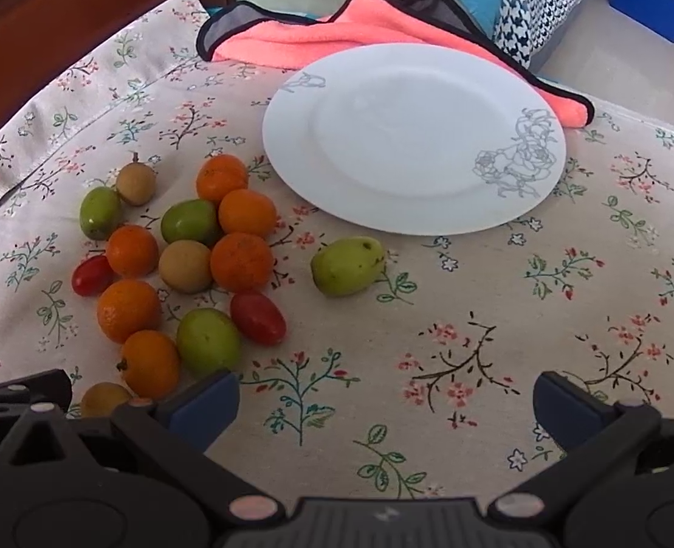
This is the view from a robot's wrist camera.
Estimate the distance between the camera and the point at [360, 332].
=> Somewhere near 21.6 centimetres.
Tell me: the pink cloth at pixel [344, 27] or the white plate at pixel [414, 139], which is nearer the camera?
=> The white plate is nearer.
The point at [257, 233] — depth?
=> 23.6 centimetres from the camera.
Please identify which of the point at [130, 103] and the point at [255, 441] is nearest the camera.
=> The point at [255, 441] sits closer.
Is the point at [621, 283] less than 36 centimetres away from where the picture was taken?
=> yep
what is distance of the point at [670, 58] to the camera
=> I'd estimate 109.2 centimetres.
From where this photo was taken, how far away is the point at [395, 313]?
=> I'd say 22.1 centimetres.
